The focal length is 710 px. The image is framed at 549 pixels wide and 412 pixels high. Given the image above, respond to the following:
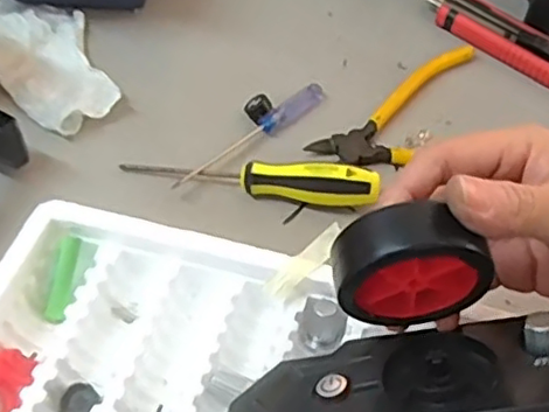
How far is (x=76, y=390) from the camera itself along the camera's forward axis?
332 mm

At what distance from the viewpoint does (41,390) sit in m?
0.324

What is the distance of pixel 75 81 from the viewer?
459 millimetres

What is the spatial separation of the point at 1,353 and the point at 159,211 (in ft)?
0.379

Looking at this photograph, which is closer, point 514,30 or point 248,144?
point 248,144

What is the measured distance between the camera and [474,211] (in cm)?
23.3

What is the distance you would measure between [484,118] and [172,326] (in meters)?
0.251

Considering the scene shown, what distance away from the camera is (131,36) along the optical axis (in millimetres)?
497

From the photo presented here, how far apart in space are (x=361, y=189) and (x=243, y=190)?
0.226ft

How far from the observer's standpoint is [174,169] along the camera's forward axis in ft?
1.395

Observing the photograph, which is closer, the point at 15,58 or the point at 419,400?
the point at 419,400

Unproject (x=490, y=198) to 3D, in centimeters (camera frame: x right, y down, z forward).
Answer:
(7.3, -0.2, 23.7)

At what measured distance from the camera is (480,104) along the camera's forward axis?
472 millimetres

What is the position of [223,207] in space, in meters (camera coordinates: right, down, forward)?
(-0.029, 0.001, 0.413)

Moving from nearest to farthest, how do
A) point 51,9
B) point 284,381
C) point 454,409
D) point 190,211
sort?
point 454,409 → point 284,381 → point 190,211 → point 51,9

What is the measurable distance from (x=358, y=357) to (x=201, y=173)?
7.06 inches

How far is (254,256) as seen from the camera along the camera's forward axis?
0.351m

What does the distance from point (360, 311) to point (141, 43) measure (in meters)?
0.304

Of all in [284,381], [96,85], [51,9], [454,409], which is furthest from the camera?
[51,9]

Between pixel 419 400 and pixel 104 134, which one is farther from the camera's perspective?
pixel 104 134

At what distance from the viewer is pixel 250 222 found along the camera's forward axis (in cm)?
41.0

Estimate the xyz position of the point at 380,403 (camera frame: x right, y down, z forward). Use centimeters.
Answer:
(3.8, 7.2, 25.7)

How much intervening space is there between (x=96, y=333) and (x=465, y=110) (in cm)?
27.4
